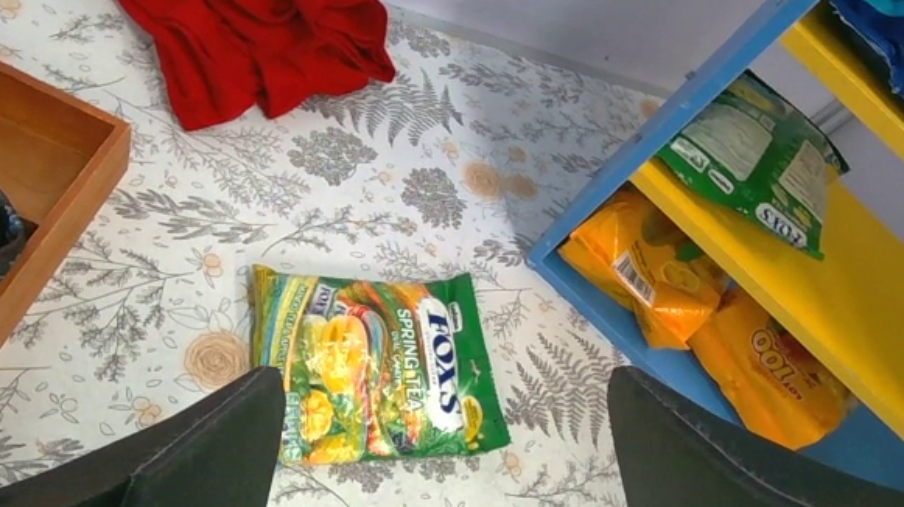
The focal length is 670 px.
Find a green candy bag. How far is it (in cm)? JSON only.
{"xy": [375, 350], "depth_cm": 44.0}
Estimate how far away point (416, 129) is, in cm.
59.3
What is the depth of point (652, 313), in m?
0.527
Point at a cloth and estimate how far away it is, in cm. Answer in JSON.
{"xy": [260, 20], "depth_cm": 51.4}
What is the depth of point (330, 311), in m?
0.438
